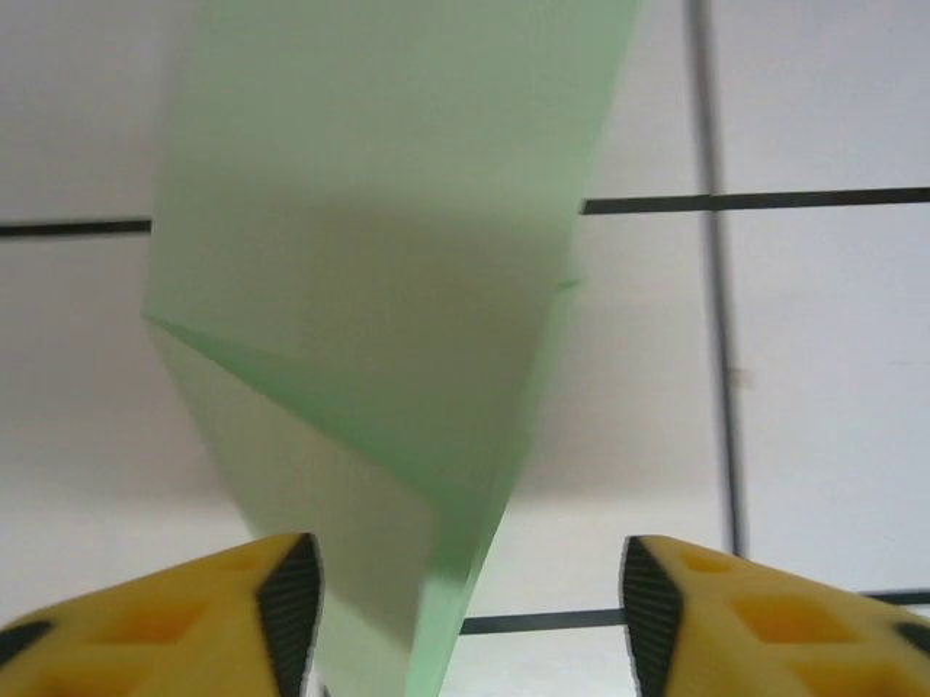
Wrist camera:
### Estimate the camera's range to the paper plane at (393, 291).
5.4 inches.

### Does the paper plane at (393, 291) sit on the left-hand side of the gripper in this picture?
Yes.

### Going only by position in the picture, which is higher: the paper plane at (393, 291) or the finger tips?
The paper plane at (393, 291).

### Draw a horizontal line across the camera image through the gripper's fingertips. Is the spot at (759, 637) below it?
Yes.

